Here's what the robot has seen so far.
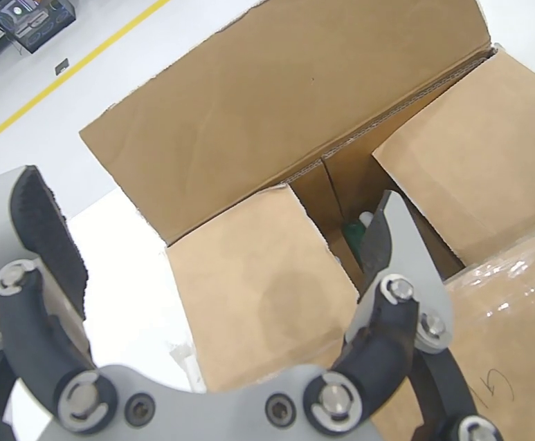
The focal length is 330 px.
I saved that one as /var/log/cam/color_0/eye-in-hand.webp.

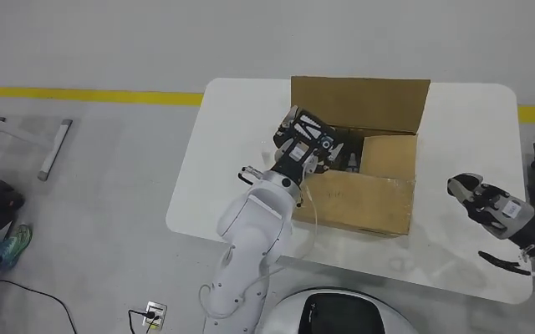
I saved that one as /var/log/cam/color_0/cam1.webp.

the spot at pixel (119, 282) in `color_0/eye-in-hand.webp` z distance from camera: 48.1 cm.
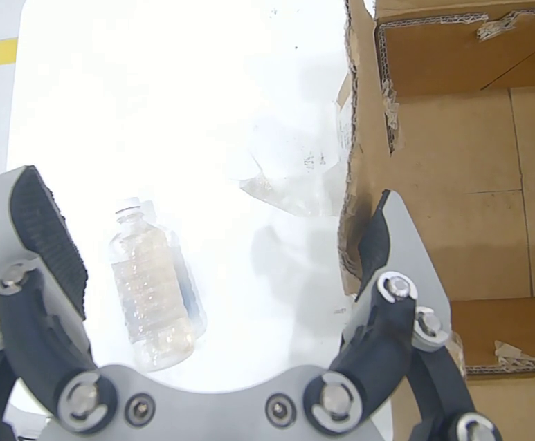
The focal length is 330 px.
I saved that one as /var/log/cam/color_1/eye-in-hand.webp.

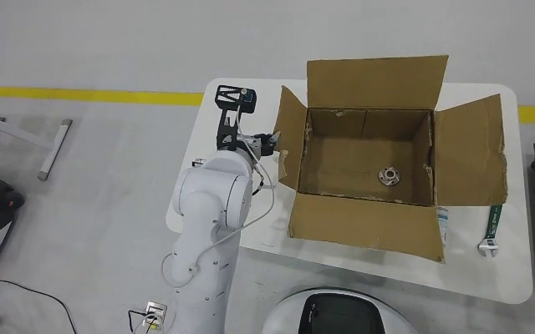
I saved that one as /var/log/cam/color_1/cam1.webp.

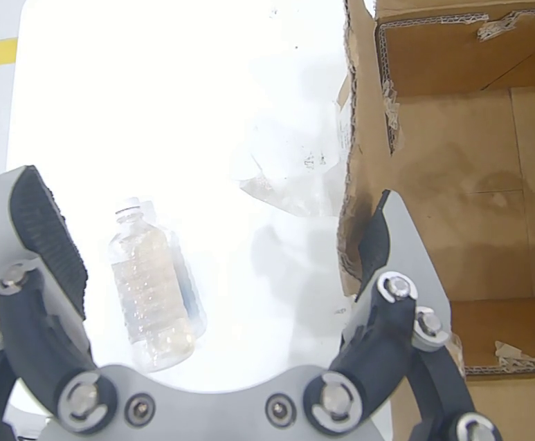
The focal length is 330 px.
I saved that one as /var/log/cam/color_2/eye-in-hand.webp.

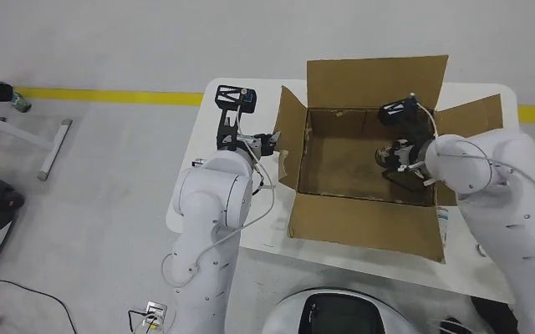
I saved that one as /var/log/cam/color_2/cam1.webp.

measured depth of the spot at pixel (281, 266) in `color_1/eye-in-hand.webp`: 38.8 cm.
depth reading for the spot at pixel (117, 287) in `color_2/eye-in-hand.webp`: 35.7 cm.
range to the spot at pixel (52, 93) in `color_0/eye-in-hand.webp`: 181.7 cm.
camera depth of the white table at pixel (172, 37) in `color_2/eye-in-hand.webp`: 38.9 cm.
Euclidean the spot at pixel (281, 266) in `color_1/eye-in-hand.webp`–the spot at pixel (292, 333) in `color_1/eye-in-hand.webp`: 7.4 cm.
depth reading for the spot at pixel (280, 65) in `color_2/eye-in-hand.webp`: 38.6 cm.
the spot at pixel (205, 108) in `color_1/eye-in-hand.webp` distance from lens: 38.8 cm.
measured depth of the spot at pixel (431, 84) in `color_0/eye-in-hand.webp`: 25.1 cm.
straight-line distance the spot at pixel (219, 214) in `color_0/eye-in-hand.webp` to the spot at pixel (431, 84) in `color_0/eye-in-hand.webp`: 19.1 cm.
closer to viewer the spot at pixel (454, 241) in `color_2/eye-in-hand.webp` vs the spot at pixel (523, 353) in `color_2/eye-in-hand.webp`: The spot at pixel (523, 353) in `color_2/eye-in-hand.webp`.
